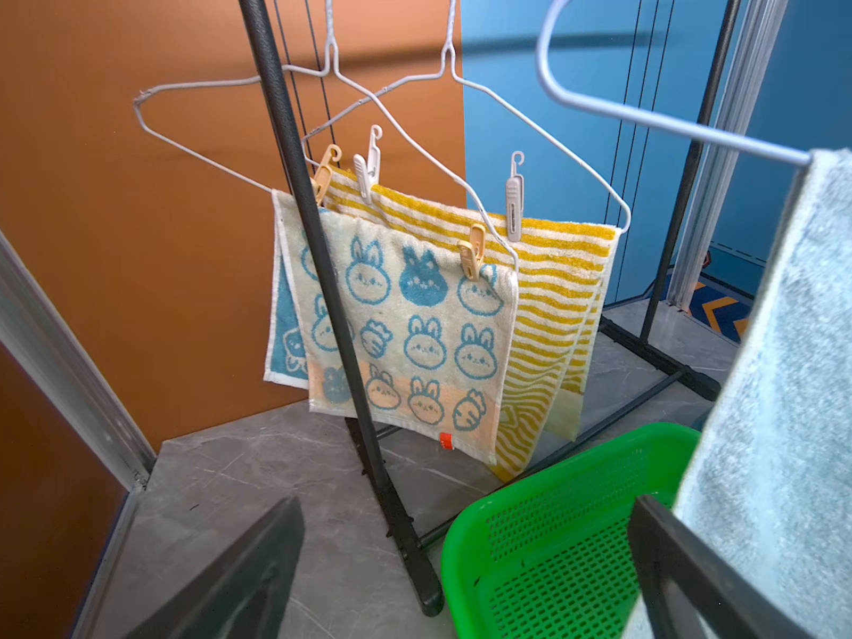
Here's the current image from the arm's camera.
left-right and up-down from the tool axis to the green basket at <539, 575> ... Right 82 mm and down 364 mm.
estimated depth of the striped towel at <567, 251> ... 354 mm.
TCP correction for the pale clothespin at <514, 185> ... Right 40 mm and up 39 mm.
